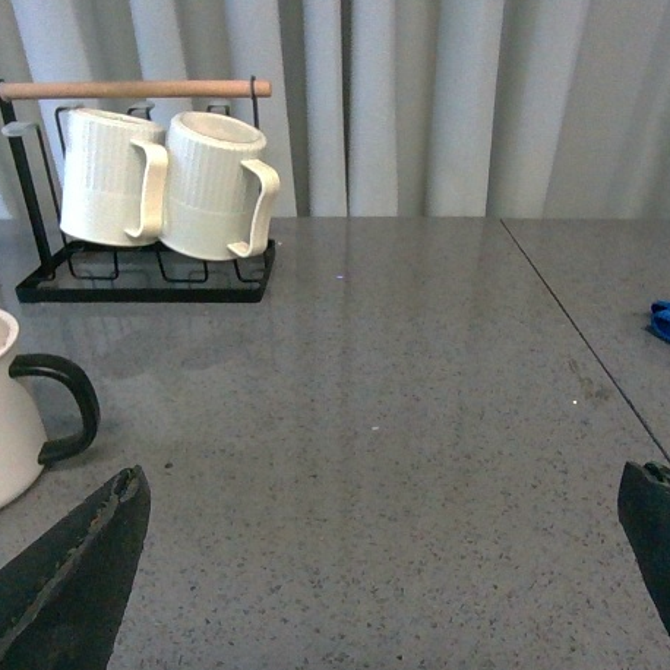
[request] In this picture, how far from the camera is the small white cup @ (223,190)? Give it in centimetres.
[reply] 43.6 cm
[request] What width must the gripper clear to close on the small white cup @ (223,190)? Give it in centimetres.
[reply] 8.5 cm
